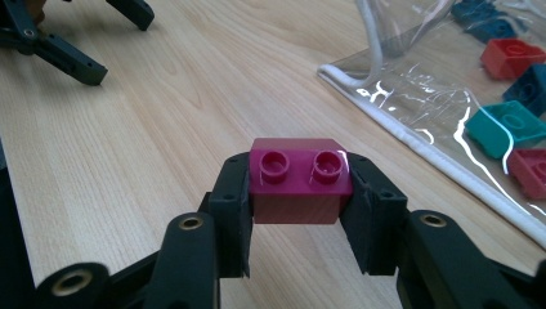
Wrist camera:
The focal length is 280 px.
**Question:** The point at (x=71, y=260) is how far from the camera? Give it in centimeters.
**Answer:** Maybe 14.5 cm.

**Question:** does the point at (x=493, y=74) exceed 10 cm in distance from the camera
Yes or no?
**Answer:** Yes

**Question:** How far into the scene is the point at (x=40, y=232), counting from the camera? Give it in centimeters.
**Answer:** The depth is 15.3 cm.

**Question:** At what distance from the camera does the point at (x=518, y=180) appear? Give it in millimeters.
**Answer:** Its depth is about 180 mm.

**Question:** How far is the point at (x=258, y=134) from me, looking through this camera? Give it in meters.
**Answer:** Close to 0.200 m.

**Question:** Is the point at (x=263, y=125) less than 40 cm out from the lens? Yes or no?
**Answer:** Yes

